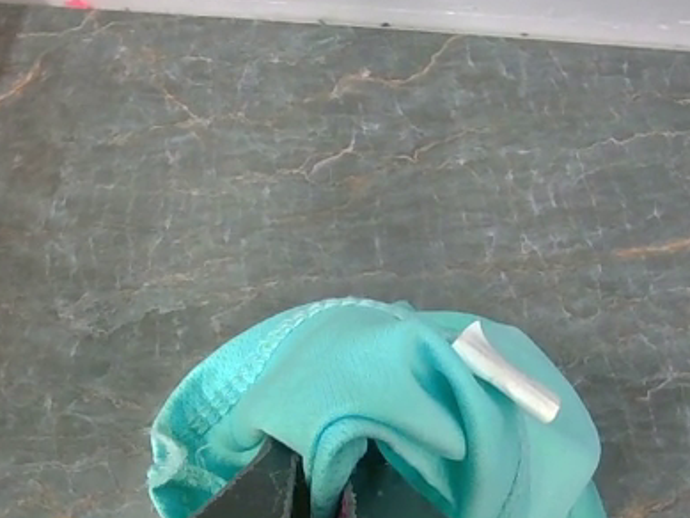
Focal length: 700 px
From the camera, how far is the spot at pixel (167,339)?
Answer:
About 19.0 inches
Which is closer: the mint shirt @ (380,385), the spot at pixel (563,320)?
Answer:
The mint shirt @ (380,385)
Which is closest to the camera between the spot at pixel (41,4) and the spot at pixel (680,57)?
Answer:
The spot at pixel (680,57)
is the camera less than 35 inches away from the spot at pixel (66,263)
Answer yes or no.
Answer:
Yes
Quick check: how far is the spot at pixel (563,320) from the mint shirt @ (380,385)?
Answer:
About 14.1 inches
